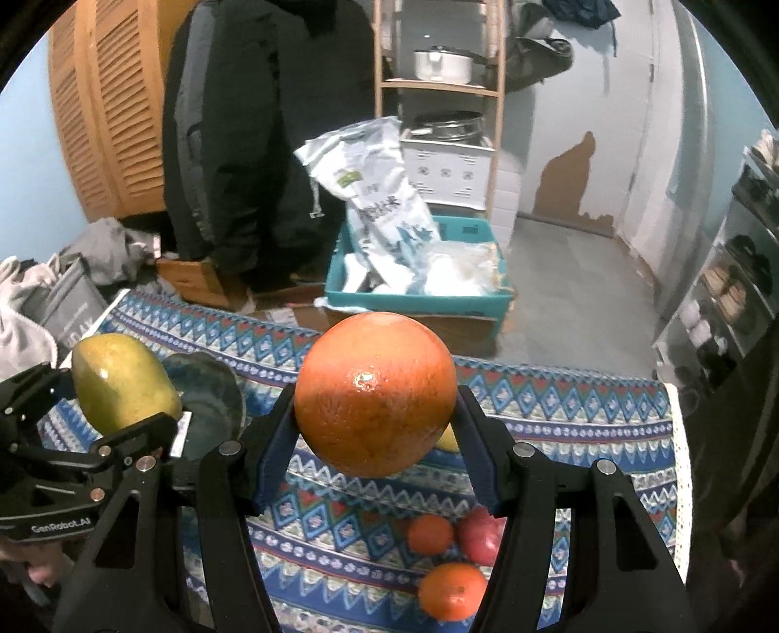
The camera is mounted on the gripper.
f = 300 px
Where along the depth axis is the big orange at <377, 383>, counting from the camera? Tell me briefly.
Looks like 8.5 centimetres.
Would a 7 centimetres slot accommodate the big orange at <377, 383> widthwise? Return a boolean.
true
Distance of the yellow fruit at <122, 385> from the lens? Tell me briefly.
Roughly 11.1 centimetres from the viewpoint.
